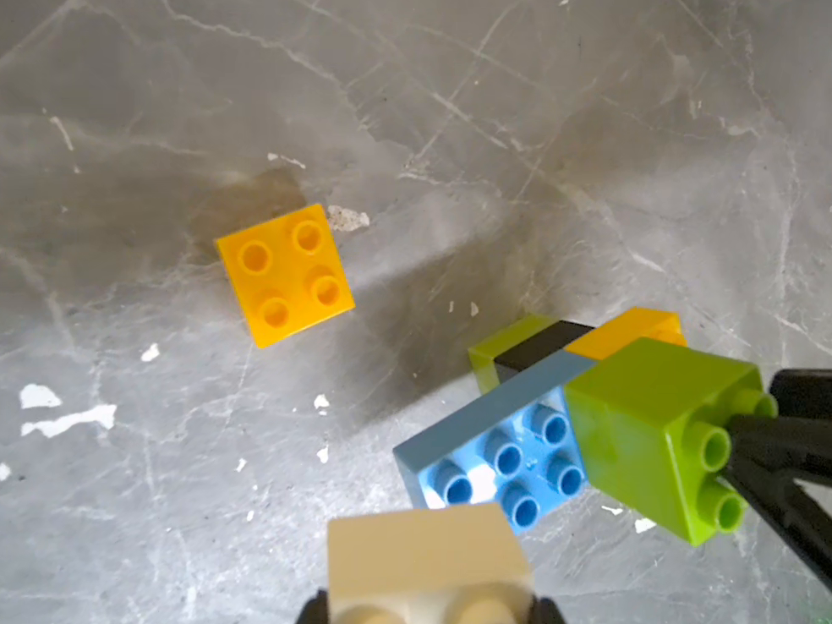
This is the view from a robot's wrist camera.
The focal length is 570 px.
1. Suppose the yellow lego brick at pixel (281,257) gets packed so it sits right over the lime green brick at pixel (653,402). In the photo, does the yellow lego brick at pixel (281,257) move left or right?
right
2. Compared with the left side of the image, does the right side show more or less of the lime green brick at pixel (653,402)?
more
3. If a divider were set up midway between the yellow lego brick at pixel (281,257) and the long blue brick at pixel (506,429), which compartment would the yellow lego brick at pixel (281,257) end up in, from the camera's view: left or right?
left
